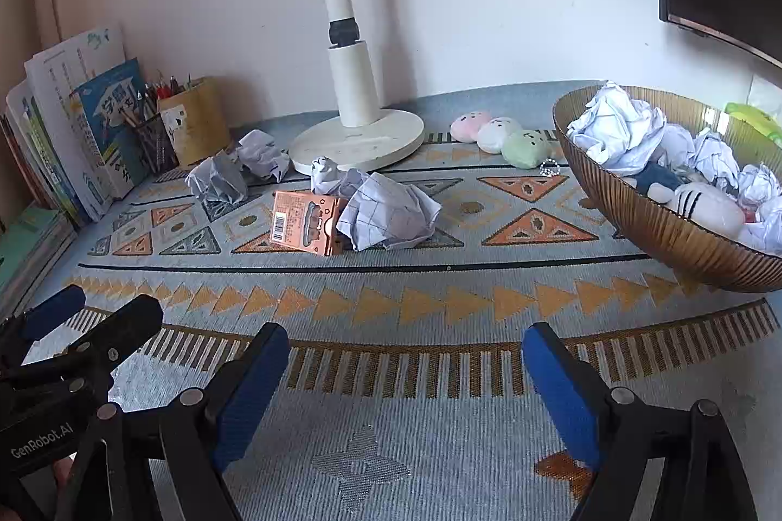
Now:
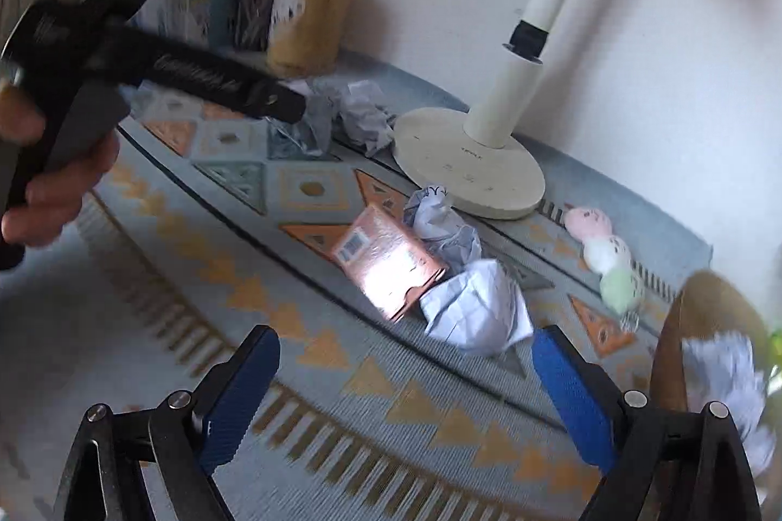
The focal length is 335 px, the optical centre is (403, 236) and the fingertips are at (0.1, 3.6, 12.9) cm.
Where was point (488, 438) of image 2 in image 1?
[450, 300]
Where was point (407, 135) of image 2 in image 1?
[301, 152]
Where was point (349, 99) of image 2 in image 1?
[243, 149]
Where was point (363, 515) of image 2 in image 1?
[366, 407]
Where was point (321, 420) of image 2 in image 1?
[305, 348]
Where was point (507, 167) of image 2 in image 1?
[383, 127]
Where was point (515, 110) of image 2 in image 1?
[370, 86]
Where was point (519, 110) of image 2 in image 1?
[375, 85]
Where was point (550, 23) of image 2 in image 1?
[349, 9]
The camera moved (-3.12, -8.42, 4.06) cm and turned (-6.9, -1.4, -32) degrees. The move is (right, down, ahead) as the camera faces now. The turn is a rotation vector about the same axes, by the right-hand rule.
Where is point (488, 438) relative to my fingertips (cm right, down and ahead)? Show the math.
Same point in image 1: (450, 300)
Lens distortion: too large to triangulate
Depth ~ 15.3 cm
Right of the camera ~ 4.6 cm
Down from the camera ~ 10.9 cm
Offset = (right, down, depth) - fingertips = (4.6, 10.9, 15.3) - (0.1, 3.6, 12.9) = (4.5, 7.3, 2.4) cm
Between the fingers? no
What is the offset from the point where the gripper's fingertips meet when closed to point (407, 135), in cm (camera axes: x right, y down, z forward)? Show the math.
Same point in image 1: (301, 152)
Lens distortion: too large to triangulate
Depth ~ 29.2 cm
Right of the camera ~ 0.3 cm
Down from the camera ~ -9.1 cm
Offset = (right, down, depth) - fingertips = (0.3, -9.1, 29.2) - (0.1, 3.6, 12.9) = (0.2, -12.7, 16.3) cm
Between the fingers? no
